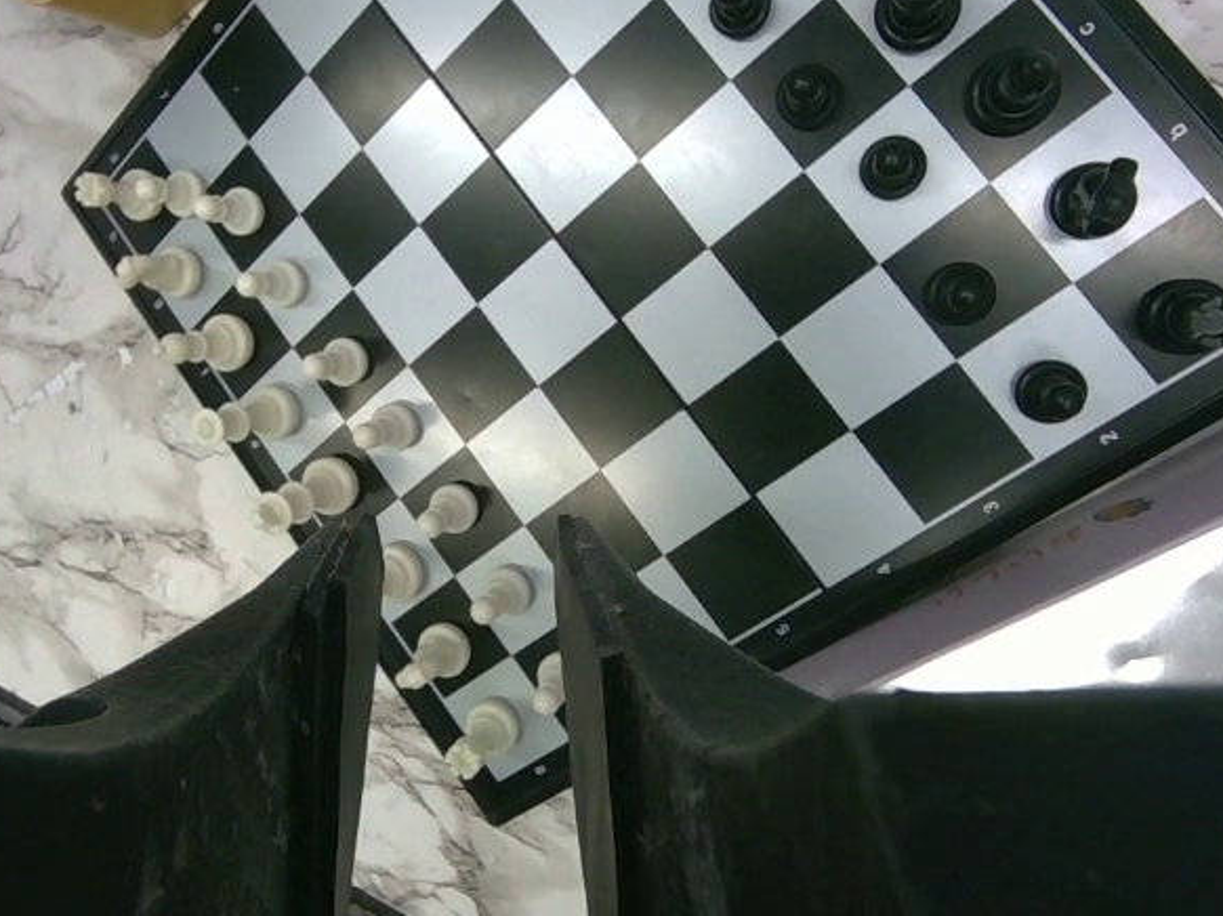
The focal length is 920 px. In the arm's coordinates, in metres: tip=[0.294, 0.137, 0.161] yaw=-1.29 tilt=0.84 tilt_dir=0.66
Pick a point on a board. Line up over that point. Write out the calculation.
Board: at (612, 263)
Going straight down, the gripper lands at: (654, 436)
Gap right in the picture: about -0.012 m
Gap up in the picture: about 0.050 m
Picture right, in the arm's axes = (cos(yaw), sin(yaw)) = (cos(-1.29), sin(-1.29)) = (0.277, -0.961)
Picture up, in the arm's axes = (-sin(yaw), cos(yaw)) = (0.961, 0.277)
Move = gap right * picture right + gap up * picture up = -0.012 * (0.277, -0.961) + 0.050 * (0.961, 0.277) = (0.045, 0.025) m
New position = tip + move = (0.294, 0.137) + (0.045, 0.025) = (0.339, 0.162) m
Length of the move = sqrt(0.045^2 + 0.025^2) = 0.051 m
Already lined up (within 0.02 m)? 0.051 >= 0.02, so no
